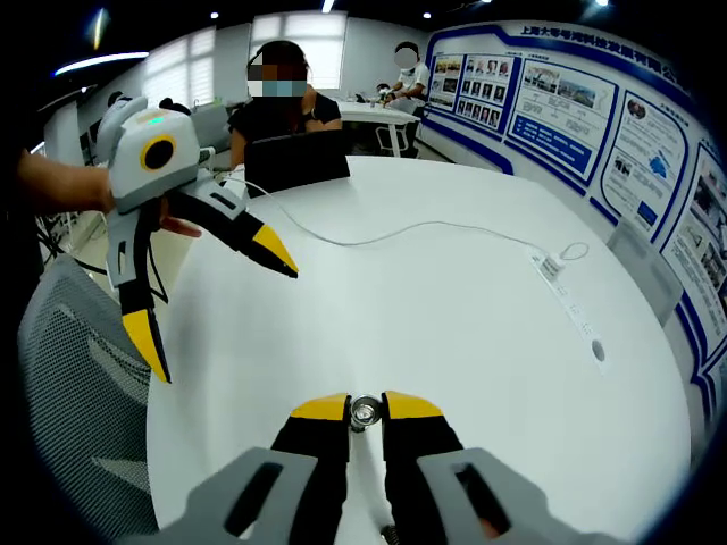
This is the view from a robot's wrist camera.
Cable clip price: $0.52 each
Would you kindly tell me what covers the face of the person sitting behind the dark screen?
A pixelated mosaic of blocks
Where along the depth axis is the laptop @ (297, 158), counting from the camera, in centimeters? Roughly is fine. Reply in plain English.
About 41 centimetres from the camera.
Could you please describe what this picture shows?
A fisheye view of an office-like room where grippers with yellow-tipped fingers are held over a white table, one of them gripping a small object, with people seated in the background and display panels on the wall.
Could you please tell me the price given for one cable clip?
$0.52
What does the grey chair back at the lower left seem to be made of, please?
Mesh fabric
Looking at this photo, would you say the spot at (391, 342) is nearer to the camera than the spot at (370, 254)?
Yes.
